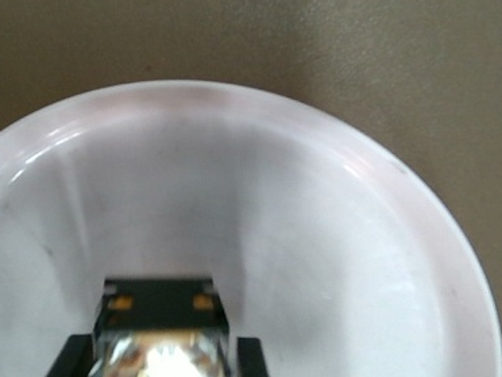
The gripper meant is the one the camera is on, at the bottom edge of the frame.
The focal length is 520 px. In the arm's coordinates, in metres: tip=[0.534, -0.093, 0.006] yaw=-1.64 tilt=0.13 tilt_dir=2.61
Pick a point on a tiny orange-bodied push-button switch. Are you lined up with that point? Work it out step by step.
Tiny orange-bodied push-button switch: pixel (161, 372)
Where the gripper would land: (167, 368)
Offset right in the picture ≈ 0.003 m
Offset up in the picture ≈ 0.022 m
Picture right, in the arm's axes = (cos(yaw), sin(yaw)) = (cos(-1.64), sin(-1.64)) = (-0.069, -0.998)
Picture up, in the arm's axes = (-sin(yaw), cos(yaw)) = (0.998, -0.069)
Move = offset right × picture right + offset up × picture up = 0.003 × (-0.069, -0.998) + 0.022 × (0.998, -0.069) = (0.022, -0.005) m
Target = tip + move = (0.534, -0.093) + (0.022, -0.005) = (0.556, -0.098) m
Length of the move = √(0.022² + (-0.005)²) = 0.023 m
Lined up (within 0.02 m)? 0.023 ≥ 0.02, so no
